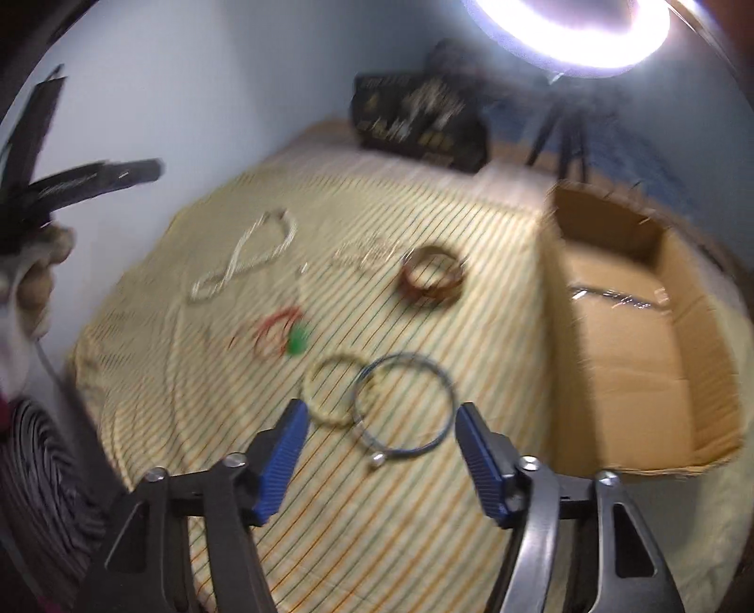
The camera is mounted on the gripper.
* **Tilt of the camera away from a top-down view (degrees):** 39
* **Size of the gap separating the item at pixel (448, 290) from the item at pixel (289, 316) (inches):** 3
